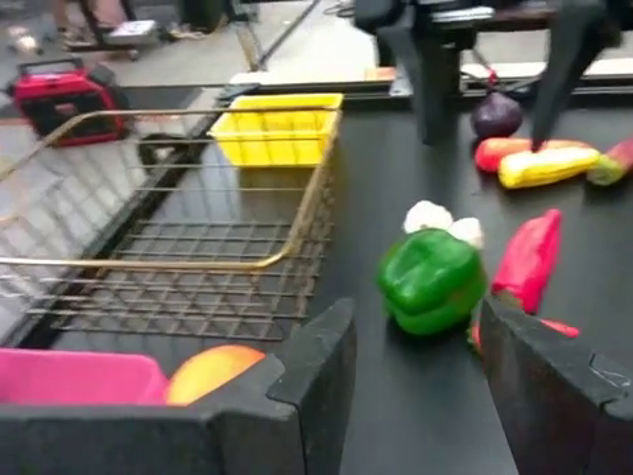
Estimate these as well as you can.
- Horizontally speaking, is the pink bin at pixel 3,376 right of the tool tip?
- No.
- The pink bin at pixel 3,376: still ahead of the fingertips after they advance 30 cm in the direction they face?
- No.
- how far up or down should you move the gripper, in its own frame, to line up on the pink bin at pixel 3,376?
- Down by 14.4 cm.
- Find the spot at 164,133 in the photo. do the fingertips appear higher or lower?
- Lower.
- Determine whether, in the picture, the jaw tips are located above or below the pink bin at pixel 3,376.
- Above.
